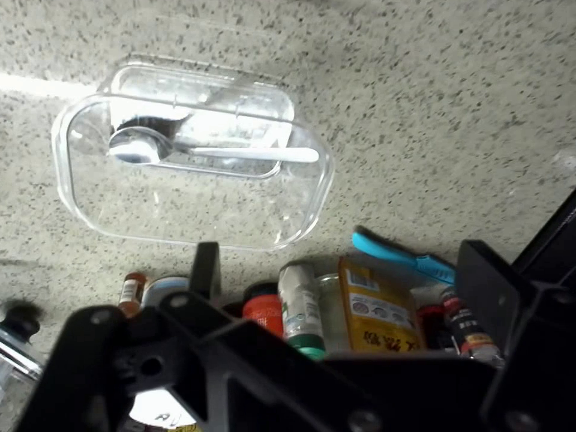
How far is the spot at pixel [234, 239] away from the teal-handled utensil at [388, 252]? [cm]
17.3 centimetres
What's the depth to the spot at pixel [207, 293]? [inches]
4.9 inches
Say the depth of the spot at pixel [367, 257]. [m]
0.519 metres
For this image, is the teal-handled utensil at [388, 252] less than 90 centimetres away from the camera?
yes
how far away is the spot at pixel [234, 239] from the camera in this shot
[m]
0.482 metres
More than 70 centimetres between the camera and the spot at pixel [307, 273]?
no
